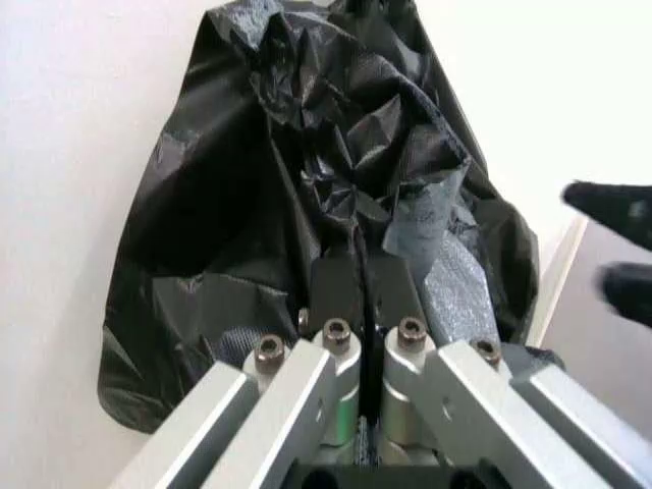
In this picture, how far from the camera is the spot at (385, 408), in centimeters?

9.4

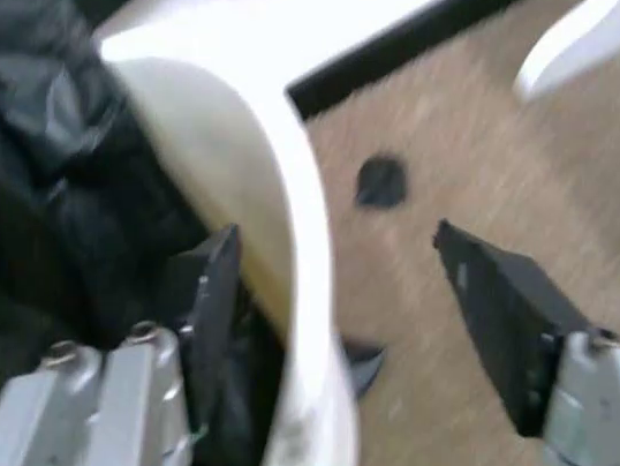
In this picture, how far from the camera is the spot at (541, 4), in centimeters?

48.2

